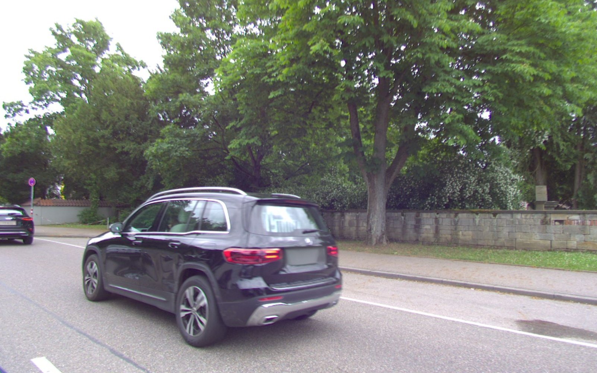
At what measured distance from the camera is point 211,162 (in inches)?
793

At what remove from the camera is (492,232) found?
42.1 ft

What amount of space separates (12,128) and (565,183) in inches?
1538

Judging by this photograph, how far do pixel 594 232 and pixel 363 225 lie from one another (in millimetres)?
10929

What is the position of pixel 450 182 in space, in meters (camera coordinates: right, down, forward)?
(5.57, -0.13, 13.59)

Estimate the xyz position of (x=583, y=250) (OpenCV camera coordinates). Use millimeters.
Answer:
(8661, 1907, 11252)

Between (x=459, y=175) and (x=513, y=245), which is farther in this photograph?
(x=459, y=175)

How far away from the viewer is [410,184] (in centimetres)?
1478

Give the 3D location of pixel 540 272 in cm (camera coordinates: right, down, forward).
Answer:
(560, 194, 859)

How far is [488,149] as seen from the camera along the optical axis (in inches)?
550

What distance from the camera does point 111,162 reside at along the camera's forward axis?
2353cm

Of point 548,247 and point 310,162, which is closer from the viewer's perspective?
point 548,247

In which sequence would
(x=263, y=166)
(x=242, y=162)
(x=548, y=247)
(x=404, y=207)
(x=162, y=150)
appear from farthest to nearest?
(x=263, y=166)
(x=242, y=162)
(x=404, y=207)
(x=162, y=150)
(x=548, y=247)

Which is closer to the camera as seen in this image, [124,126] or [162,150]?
[162,150]

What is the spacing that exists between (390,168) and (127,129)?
54.5 feet

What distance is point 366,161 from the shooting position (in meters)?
13.5

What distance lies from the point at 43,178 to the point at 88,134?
10965 mm

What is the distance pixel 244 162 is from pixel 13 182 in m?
21.5

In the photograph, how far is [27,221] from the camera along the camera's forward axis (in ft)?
43.2

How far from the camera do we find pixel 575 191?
77.3 feet

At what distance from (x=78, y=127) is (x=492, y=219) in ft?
70.4

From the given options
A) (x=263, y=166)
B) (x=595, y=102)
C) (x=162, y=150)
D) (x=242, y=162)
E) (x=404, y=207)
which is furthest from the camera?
(x=263, y=166)

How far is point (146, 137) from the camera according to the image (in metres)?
24.3
